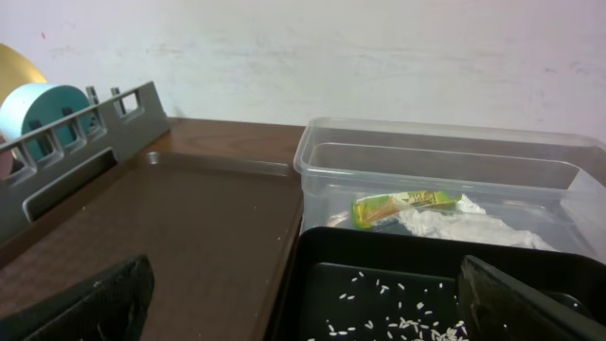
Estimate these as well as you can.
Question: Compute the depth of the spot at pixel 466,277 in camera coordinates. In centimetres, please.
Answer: Estimated at 9.4 centimetres.

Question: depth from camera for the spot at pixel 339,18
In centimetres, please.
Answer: Its depth is about 51.9 centimetres.

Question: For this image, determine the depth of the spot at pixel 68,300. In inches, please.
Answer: About 2.5 inches.

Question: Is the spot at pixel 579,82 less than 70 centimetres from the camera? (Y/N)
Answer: Y

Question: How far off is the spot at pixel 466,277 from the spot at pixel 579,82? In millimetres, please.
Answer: I'd say 593 millimetres.

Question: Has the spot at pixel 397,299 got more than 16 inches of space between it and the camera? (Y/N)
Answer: N

